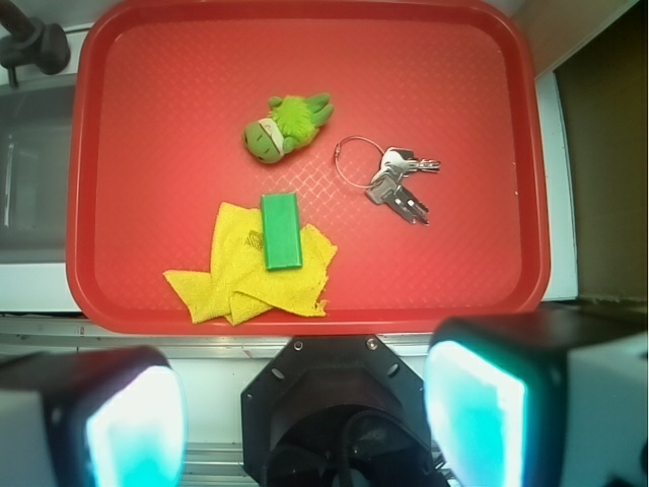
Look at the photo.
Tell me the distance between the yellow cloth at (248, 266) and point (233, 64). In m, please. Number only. 0.181
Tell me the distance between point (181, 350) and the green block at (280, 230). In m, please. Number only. 0.130
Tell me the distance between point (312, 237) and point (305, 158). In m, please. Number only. 0.069
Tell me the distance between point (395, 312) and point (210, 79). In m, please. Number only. 0.259
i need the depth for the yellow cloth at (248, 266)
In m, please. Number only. 0.266
